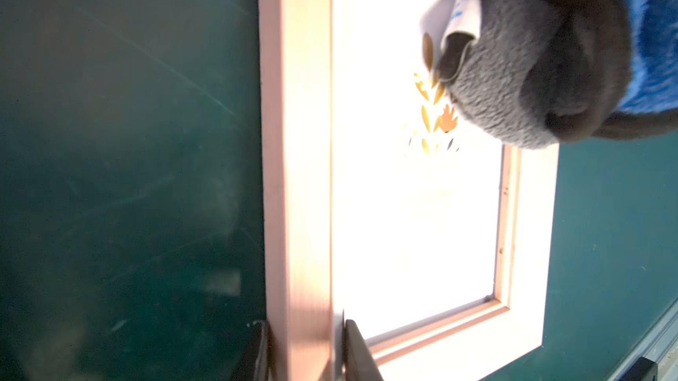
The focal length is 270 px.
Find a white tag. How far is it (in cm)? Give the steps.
Pixel: (462, 10)
Opposite edges: (445, 31), (473, 40)
Size in the image = sqrt((473 - 445)**2 + (40 - 31)**2) = 29 px
Real size ~ 1.1 cm
Depth = focal length * real size / size in the image = 270 * 1.1 / 29 = 10.2 cm
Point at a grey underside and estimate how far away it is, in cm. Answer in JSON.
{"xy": [512, 82], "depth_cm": 9.9}
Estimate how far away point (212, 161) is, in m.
0.083
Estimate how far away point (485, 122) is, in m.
0.109
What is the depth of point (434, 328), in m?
0.129
